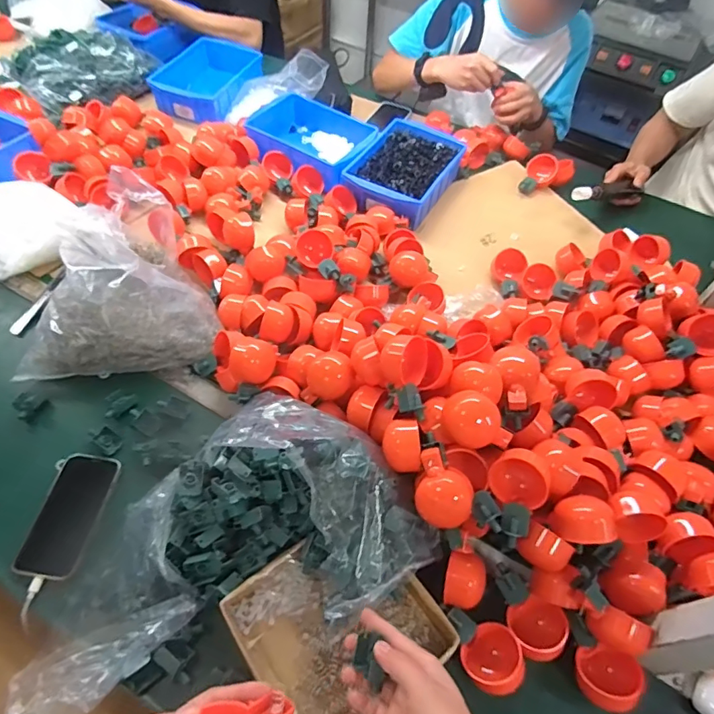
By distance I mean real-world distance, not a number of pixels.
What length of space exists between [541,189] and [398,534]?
827mm

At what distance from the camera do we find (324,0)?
6.734ft

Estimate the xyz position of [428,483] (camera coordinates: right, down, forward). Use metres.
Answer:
(0.079, 0.138, 0.528)

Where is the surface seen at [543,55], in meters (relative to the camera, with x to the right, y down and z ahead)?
(0.440, -0.710, 1.139)

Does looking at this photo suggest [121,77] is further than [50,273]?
Yes

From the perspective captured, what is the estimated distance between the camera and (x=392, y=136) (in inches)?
40.70

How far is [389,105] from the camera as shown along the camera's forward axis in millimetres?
1242

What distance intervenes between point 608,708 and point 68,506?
65.2cm

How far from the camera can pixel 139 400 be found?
2.274 ft

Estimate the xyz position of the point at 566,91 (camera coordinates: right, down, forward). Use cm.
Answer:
(50.9, -64.5, 117.4)

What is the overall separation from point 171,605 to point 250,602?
0.085 meters

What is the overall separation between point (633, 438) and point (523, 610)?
0.268 meters

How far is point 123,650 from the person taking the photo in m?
0.497

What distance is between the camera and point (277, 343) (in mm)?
725

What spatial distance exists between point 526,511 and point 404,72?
1114mm

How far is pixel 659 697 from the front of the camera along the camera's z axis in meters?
0.526

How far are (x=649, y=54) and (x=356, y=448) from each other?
165.6 centimetres

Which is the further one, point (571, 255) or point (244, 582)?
point (571, 255)

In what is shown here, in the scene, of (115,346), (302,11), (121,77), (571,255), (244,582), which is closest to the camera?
(244,582)

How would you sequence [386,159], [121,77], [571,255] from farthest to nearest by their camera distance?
[121,77]
[386,159]
[571,255]

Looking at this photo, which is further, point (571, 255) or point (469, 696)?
point (571, 255)

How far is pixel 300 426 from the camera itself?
21.56 inches

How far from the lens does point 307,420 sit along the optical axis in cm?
57.2
